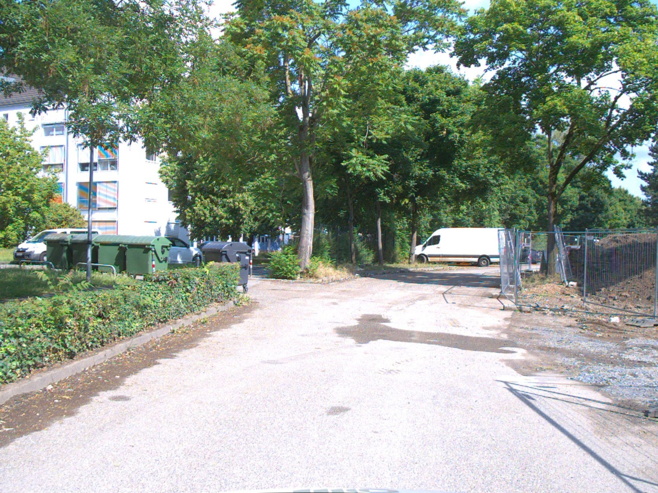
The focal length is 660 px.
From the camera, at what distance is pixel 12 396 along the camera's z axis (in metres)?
5.86

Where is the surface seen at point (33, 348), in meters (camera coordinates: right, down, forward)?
(-2.98, 0.98, 6.63)

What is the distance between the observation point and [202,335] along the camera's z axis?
36.8ft

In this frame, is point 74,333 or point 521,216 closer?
point 74,333

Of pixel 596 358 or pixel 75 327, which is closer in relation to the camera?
pixel 75 327

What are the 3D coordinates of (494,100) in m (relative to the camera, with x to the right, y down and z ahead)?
(6.52, -5.48, 26.27)

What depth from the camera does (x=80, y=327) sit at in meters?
7.55

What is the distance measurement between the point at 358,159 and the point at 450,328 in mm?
16679

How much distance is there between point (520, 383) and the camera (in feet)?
27.7

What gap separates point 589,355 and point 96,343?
26.1ft

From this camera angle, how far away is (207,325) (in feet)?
40.4

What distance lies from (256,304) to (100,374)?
9998mm

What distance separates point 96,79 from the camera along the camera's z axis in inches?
312

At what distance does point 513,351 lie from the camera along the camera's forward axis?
10965 millimetres

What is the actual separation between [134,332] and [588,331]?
949cm

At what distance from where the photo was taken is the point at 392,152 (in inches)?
1142

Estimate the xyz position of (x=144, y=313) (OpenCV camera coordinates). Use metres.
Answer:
(-2.74, 0.96, 9.83)

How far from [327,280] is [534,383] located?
56.6 feet

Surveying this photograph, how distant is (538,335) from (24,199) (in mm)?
36926

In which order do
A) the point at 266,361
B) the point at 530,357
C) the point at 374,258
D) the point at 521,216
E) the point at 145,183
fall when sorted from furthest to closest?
1. the point at 521,216
2. the point at 145,183
3. the point at 374,258
4. the point at 530,357
5. the point at 266,361

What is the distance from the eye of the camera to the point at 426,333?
12.9 m

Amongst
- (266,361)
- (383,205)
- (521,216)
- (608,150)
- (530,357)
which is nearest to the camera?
(266,361)

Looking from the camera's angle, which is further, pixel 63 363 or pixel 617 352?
pixel 617 352
